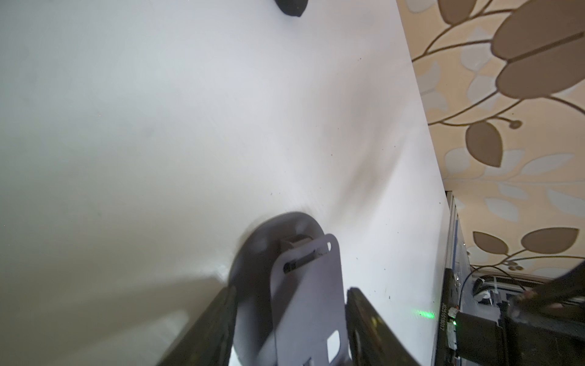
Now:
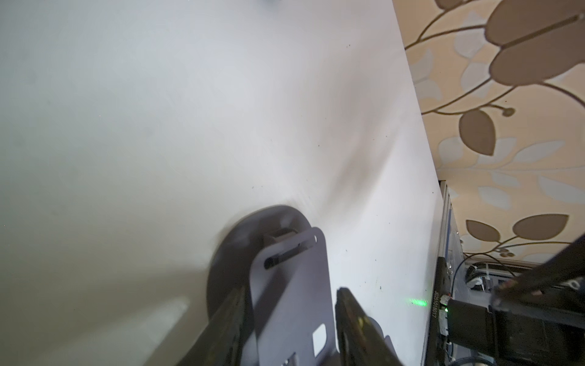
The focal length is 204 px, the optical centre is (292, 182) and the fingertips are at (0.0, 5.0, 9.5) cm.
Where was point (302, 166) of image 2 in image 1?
[316, 175]
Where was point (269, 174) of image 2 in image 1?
[286, 181]
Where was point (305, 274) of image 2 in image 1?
[318, 279]
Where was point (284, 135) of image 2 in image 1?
[299, 144]
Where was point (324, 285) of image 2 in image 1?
[338, 291]
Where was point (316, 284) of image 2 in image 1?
[329, 290]
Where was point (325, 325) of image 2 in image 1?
[339, 331]
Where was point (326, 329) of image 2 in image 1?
[340, 336]
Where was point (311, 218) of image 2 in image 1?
[324, 225]
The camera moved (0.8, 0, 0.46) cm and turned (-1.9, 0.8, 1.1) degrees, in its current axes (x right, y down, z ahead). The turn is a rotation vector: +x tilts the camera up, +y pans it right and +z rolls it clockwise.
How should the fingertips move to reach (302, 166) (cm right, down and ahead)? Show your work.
Same point in image 1: (316, 175)
Lens distortion: small
Corrected for the turn = (316, 175) rotated by (1.9, -0.8, -1.1) degrees = (313, 168)
Shift in x = 313 - 302 = 11 px
Pixels from centre = 313 - 292 = 21 px
Depth = (focal length * move right - pixels from centre * move ahead) / shift = (204 * 0.8 - 21 * 0.46) / 11 = (163.2 - 9.66) / 11 = 153.54 / 11 = 14.0 cm
Right of the camera = (x - centre x) * depth / focal length = (302 - 292) * 14.0 / 204 = 0.7 cm
Down from the camera = (y - centre y) * depth / focal length = (166 - 182) * 14.0 / 204 = -1.1 cm
Offset = (right, down, depth) - fingertips = (0.7, -1.1, 14.0) - (0.0, 5.0, 9.5) = (0.7, -6.1, 4.5) cm
If I closed now, would that point be between the fingertips? no
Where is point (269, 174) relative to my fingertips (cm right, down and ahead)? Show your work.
Same point in image 1: (286, 181)
Lens distortion: small
Corrected for the turn = (286, 181) rotated by (1.9, -0.8, -1.1) degrees = (283, 174)
Shift in x = 283 - 269 = 14 px
Pixels from centre = 283 - 292 = -9 px
Depth = (focal length * move right - pixels from centre * move ahead) / shift = (204 * 0.8 - (-9) * 0.46) / 14 = (163.2 - (-4.14)) / 14 = 167.34 / 14 = 12.0 cm
Right of the camera = (x - centre x) * depth / focal length = (269 - 292) * 12.0 / 204 = -1.4 cm
Down from the camera = (y - centre y) * depth / focal length = (174 - 182) * 12.0 / 204 = -0.5 cm
Offset = (right, down, depth) - fingertips = (-1.4, -0.5, 12.0) - (0.0, 5.0, 9.5) = (-1.4, -5.5, 2.5) cm
If I closed now, would that point be between the fingertips? no
